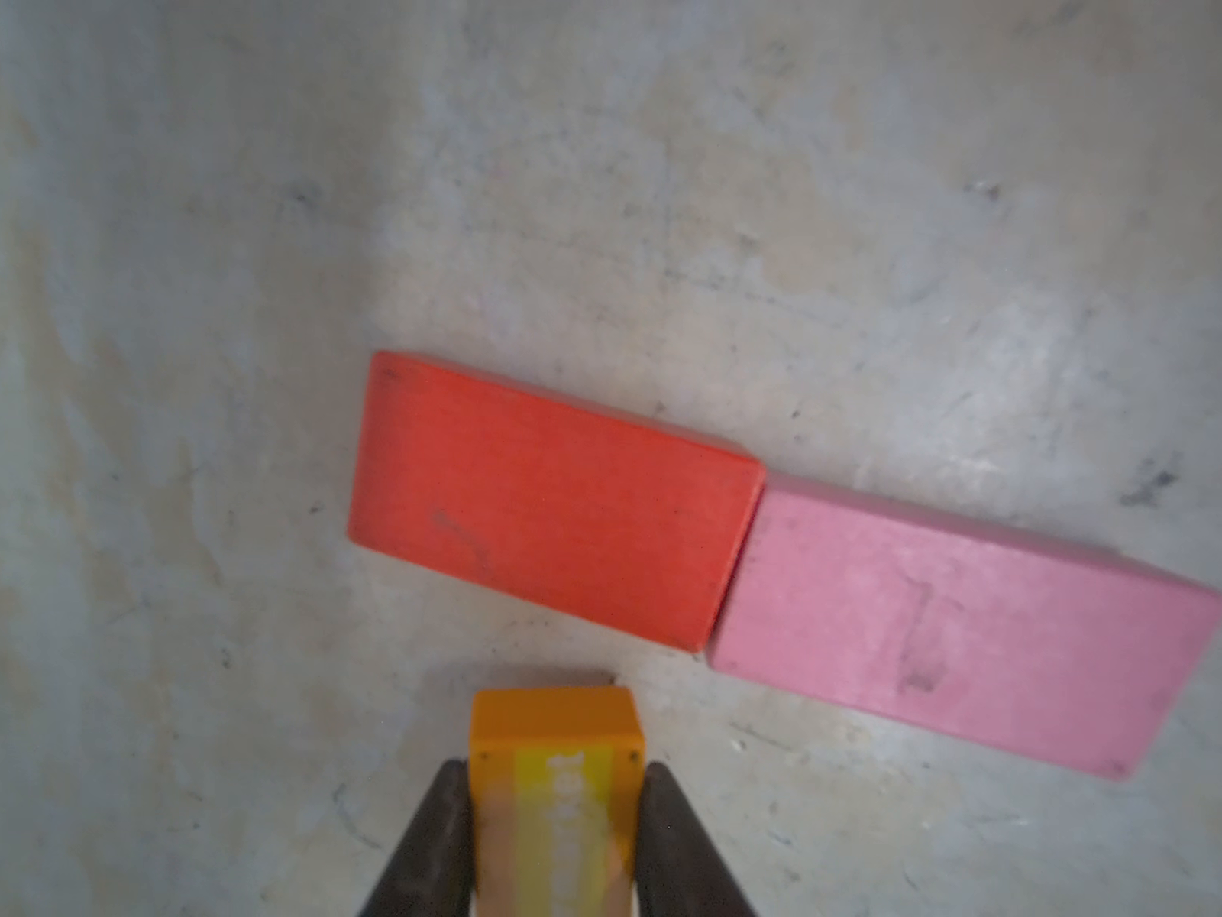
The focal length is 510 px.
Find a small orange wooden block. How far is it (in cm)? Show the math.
Position in the image: (554, 740)
Edge pixels: (472, 801), (638, 801)
Span in the image = 638 − 472 = 166 px
Real span ≈ 2.6 cm
Depth = focal length × real span / span in the image = 510 × 2.6 / 166 = 8.0 cm
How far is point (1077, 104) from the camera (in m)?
0.066
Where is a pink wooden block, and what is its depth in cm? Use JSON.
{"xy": [1007, 638], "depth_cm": 6.9}
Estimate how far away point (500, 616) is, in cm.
9.3
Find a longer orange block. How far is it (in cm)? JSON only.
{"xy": [585, 507], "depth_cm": 7.2}
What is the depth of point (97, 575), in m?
0.104
